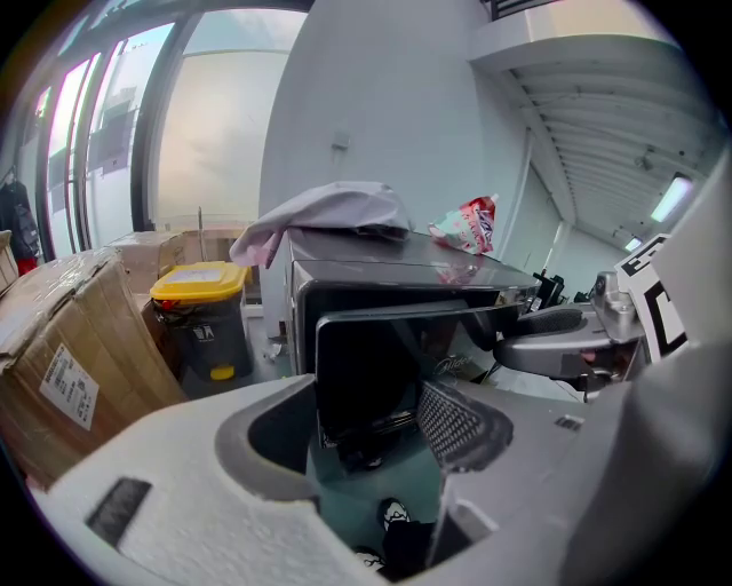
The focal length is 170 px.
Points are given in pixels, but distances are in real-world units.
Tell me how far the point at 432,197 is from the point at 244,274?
124.0 cm

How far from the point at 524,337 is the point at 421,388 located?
0.343 ft

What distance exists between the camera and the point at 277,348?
1.001 meters

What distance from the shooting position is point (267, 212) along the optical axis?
74.3 centimetres

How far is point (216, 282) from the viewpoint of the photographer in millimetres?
522

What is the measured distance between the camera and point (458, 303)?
139 millimetres

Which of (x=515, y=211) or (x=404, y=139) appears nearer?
(x=404, y=139)

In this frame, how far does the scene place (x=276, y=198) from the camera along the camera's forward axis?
735 millimetres

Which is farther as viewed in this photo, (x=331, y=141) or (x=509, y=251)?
(x=509, y=251)

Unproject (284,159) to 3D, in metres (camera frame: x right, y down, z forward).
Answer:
(-0.394, -0.629, 0.663)

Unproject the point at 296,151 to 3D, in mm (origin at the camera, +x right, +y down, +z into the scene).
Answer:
(-336, -674, 668)

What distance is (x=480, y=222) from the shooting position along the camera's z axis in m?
0.426

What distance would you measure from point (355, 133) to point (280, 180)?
0.464m

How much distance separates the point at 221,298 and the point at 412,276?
27.43 inches

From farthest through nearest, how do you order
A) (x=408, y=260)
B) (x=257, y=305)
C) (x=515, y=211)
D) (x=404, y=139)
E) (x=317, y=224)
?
(x=515, y=211) → (x=257, y=305) → (x=404, y=139) → (x=317, y=224) → (x=408, y=260)

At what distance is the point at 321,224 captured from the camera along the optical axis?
23.7 centimetres

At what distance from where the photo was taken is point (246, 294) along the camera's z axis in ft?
3.952

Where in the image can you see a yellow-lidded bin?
[205, 315]
